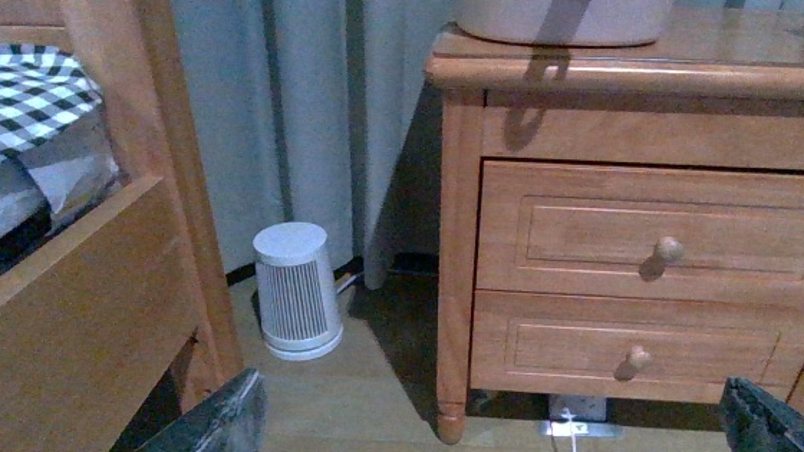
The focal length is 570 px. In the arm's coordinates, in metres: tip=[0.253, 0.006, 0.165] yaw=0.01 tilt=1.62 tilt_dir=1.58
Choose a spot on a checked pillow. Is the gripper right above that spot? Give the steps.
Checked pillow: pixel (33, 93)
Spot straight below the gripper: below the image
Offset right in the image ≈ -0.286 m
Offset up in the image ≈ 0.322 m
Image right, in the arm's axes = (cos(yaw), sin(yaw)) = (cos(0.01), sin(0.01)) = (1.000, 0.010)
Image up, in the arm's axes = (-sin(yaw), cos(yaw)) = (-0.010, 1.000)
Move = offset right × image right + offset up × image up = -0.286 × (1.000, 0.010) + 0.322 × (-0.010, 1.000) = (-0.289, 0.319) m
New position = tip + move = (0.253, 0.006) + (-0.289, 0.319) = (-0.036, 0.325) m
Length of the move = √((-0.289)² + 0.319²) = 0.430 m
Lined up (within 0.02 m)? 0.430 ≥ 0.02, so no
